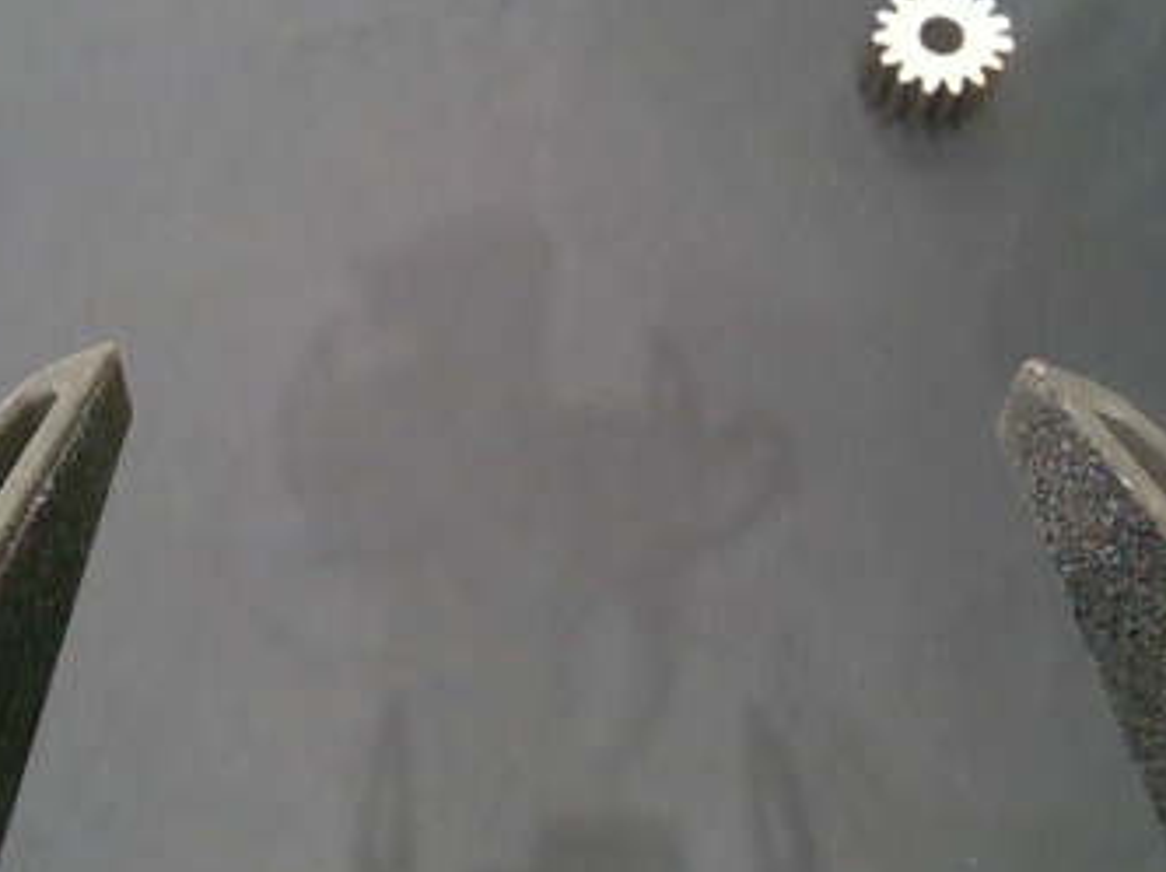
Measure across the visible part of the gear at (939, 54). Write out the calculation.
Actual size ~ 4.1 cm
Endpoints: (874, 38), (1000, 70)
Size in the image = sqrt((1000 - 874)**2 + (70 - 38)**2) = 130 px
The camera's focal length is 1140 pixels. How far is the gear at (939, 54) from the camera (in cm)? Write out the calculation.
Distance = focal length * actual size / size in the image = 1140 * 4.1 / 130 = 36.0 cm
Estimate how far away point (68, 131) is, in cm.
41.7
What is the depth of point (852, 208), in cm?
38.2
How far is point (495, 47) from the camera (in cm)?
41.2
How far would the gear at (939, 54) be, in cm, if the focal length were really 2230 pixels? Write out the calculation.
Distance = focal length * actual size / size in the image = 2230 * 4.1 / 130 = 70.3 cm
